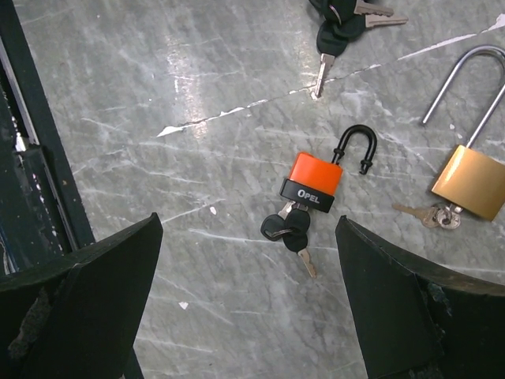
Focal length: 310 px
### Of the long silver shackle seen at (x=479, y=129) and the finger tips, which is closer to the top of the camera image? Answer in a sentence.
The long silver shackle seen at (x=479, y=129) is nearer the top of the camera image than the finger tips.

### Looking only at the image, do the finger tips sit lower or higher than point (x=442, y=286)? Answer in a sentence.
The finger tips are higher in the image.

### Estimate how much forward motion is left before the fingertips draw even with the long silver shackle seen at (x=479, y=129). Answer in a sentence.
Measured along the approach axis, the fingertips are short of the long silver shackle seen at (x=479, y=129) by 12.1 cm.

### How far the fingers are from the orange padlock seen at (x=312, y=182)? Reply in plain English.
Straight-line range from the fingertips to the orange padlock seen at (x=312, y=182): 12.9 cm.

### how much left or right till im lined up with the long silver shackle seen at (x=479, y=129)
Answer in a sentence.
The lateral shift required before the jaws line up with the long silver shackle seen at (x=479, y=129) is 18.8 cm right.

